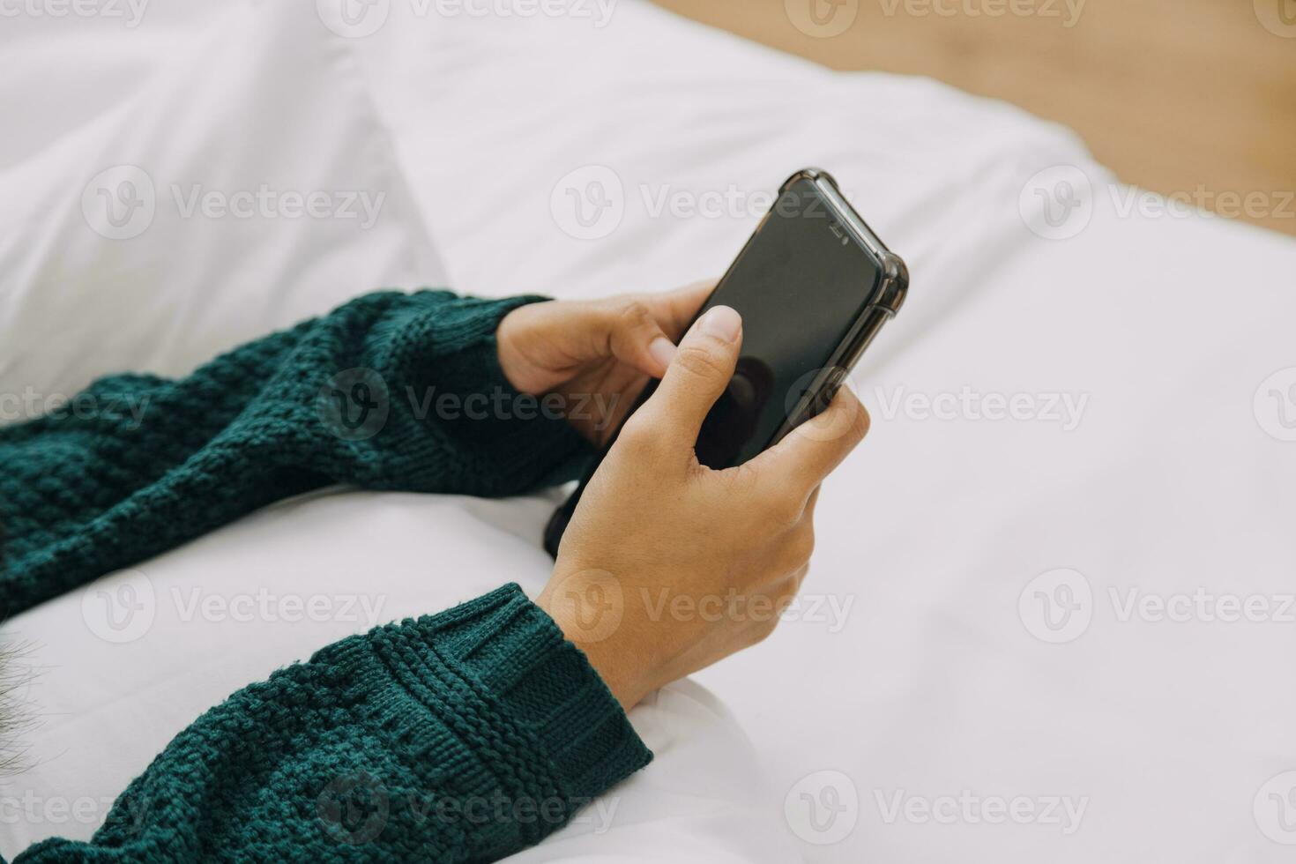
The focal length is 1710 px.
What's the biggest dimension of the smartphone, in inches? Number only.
5.6
